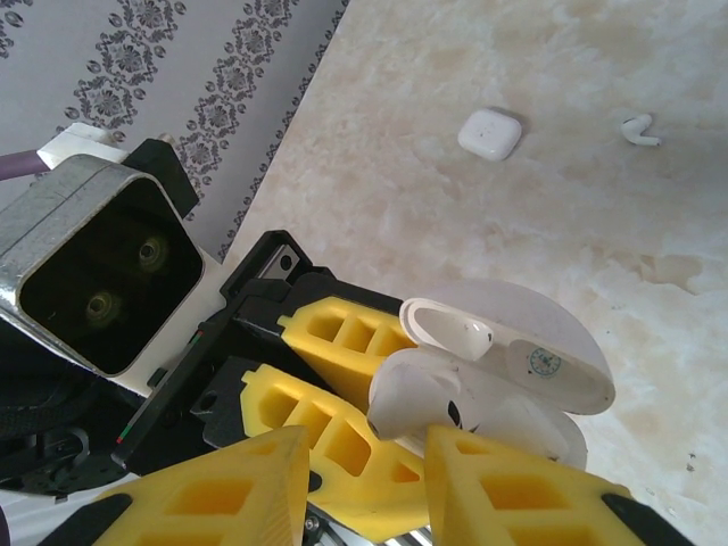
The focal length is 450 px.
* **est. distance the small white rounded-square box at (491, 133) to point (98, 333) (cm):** 40.5
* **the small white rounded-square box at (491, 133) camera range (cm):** 43.2
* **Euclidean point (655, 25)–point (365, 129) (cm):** 30.9
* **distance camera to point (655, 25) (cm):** 38.5
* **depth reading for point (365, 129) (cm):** 56.1
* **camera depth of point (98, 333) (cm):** 10.7
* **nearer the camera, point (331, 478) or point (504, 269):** point (331, 478)
